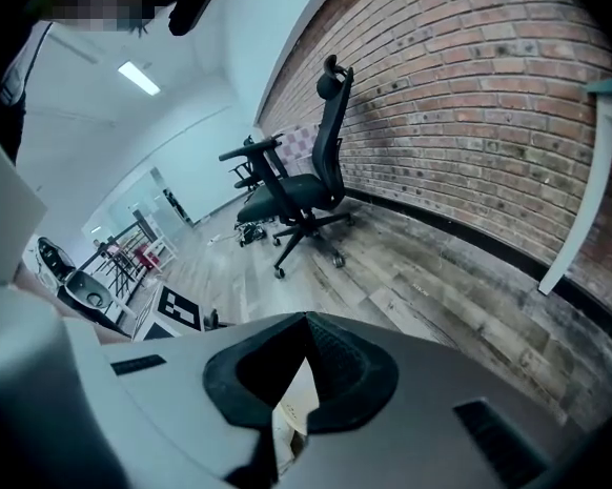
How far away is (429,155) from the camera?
1.922 feet

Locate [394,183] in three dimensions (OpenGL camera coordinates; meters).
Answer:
(0.582, 0.394, -0.910)

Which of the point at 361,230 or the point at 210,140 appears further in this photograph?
the point at 210,140

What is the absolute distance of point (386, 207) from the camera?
43.56 inches

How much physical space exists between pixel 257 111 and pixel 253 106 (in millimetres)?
106

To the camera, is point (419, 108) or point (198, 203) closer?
point (419, 108)

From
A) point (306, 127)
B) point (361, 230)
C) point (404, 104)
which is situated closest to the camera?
point (404, 104)

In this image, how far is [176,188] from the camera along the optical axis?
2949 millimetres

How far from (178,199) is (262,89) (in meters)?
3.101

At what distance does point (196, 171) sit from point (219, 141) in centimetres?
87.2

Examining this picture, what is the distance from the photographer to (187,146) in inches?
104.51

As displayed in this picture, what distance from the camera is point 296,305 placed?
31.52 inches

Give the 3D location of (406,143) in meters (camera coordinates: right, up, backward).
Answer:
(0.535, 0.531, -0.662)

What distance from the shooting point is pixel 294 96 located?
122.4 cm

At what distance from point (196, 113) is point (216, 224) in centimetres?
259.4

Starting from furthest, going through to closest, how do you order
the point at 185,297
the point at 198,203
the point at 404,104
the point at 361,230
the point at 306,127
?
the point at 198,203 > the point at 306,127 > the point at 361,230 > the point at 404,104 > the point at 185,297

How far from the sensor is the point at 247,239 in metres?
1.565

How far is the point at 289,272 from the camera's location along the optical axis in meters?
1.008

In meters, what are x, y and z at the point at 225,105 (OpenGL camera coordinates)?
(-1.801, 3.048, -2.554)

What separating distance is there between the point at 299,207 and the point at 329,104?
0.602 metres

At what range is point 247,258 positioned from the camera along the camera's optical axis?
4.467 ft

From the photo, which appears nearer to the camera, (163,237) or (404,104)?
(404,104)

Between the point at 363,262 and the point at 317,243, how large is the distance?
15.36 inches
